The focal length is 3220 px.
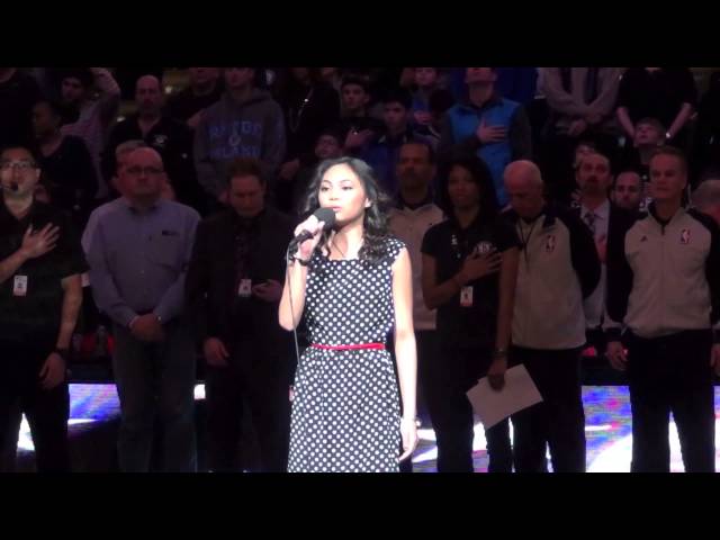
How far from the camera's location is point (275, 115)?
1733cm

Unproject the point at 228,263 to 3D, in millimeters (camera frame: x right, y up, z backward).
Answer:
(-577, 27, -14187)

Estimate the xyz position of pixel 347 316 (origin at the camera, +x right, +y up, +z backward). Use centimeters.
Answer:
(-5, -16, -1130)

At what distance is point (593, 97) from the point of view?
18.5 metres

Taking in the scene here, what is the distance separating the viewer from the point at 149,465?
1475 centimetres

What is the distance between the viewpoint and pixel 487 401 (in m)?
13.5

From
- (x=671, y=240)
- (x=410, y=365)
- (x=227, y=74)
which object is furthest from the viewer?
(x=227, y=74)

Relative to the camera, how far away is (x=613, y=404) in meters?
15.1

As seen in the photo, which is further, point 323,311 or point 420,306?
point 420,306

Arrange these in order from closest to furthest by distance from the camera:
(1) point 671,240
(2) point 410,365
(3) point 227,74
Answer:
(2) point 410,365 < (1) point 671,240 < (3) point 227,74

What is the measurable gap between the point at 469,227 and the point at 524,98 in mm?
4795

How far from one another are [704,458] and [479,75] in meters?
3.81

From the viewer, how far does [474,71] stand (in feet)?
55.0

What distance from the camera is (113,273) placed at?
1470 centimetres

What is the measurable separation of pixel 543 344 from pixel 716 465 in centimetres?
105

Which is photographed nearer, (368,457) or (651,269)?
(368,457)

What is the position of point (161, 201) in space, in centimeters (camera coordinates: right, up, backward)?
(-92, 32, -1495)

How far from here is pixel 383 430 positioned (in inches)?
451

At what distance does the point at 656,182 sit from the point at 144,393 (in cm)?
256

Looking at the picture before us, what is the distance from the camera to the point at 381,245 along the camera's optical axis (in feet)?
37.2

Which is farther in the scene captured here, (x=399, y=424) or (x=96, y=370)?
(x=96, y=370)

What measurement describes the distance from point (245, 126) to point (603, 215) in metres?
2.19

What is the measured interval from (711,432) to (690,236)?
0.83m
